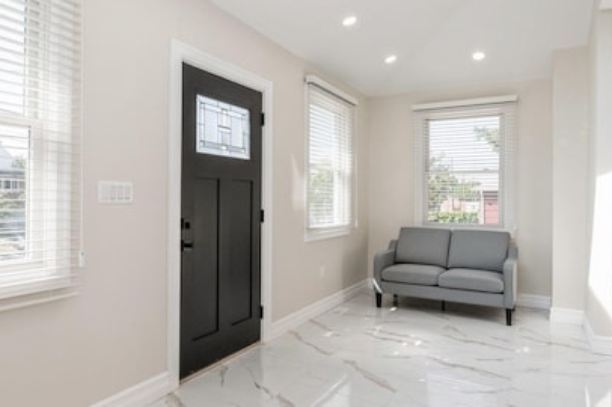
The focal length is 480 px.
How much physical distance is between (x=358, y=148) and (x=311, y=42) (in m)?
1.90

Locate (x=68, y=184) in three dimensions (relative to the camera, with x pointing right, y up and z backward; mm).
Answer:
(-1179, 93, -2302)

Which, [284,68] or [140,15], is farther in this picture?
[284,68]

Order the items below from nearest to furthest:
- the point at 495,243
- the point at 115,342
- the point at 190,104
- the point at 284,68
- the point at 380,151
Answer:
the point at 115,342
the point at 190,104
the point at 284,68
the point at 495,243
the point at 380,151

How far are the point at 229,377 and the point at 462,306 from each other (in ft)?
10.4

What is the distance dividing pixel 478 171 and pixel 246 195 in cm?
323

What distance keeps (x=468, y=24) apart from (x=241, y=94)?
254cm

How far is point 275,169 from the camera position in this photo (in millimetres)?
4162

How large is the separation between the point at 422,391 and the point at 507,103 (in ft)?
12.4

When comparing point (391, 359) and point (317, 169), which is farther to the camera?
point (317, 169)

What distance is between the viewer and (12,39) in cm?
209

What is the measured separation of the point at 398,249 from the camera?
225 inches

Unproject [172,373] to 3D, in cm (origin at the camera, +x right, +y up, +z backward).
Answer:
(-85, -107, -296)

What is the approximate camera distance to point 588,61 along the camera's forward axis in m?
4.64

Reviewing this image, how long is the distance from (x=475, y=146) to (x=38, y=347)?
508 centimetres

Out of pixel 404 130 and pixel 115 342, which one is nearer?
pixel 115 342

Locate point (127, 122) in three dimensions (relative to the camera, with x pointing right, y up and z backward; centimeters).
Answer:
(-101, 45, -265)

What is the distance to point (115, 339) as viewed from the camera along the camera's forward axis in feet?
8.48

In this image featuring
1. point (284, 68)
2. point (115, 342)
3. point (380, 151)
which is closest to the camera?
point (115, 342)

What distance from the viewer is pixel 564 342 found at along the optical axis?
416 cm

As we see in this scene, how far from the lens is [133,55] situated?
2.68m

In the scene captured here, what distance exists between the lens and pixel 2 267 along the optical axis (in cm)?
205

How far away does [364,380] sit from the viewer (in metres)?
3.23
